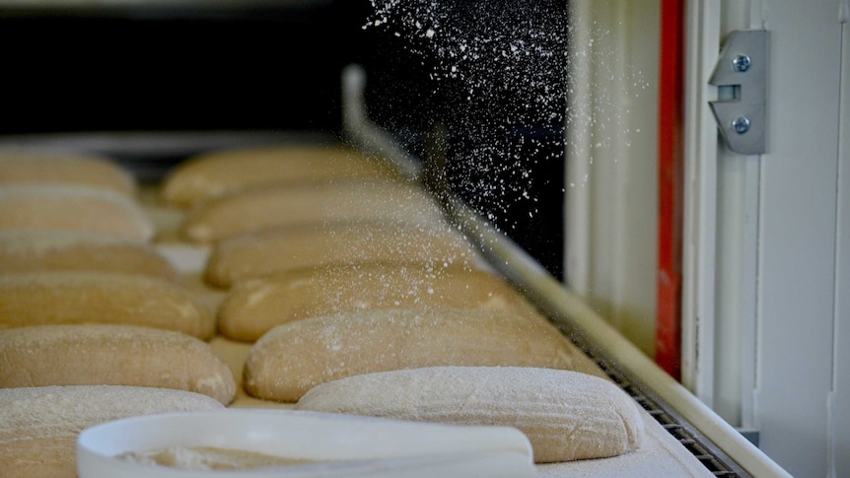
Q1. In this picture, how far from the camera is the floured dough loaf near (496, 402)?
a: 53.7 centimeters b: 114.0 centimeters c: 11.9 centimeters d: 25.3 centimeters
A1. b

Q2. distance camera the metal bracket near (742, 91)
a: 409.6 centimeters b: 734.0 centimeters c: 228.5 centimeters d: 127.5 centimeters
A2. d

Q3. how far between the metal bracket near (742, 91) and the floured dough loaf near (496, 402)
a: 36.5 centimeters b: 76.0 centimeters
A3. a

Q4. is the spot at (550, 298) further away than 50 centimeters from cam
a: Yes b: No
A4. a

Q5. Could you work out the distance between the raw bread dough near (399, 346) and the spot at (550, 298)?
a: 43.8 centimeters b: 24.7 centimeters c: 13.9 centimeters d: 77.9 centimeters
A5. c

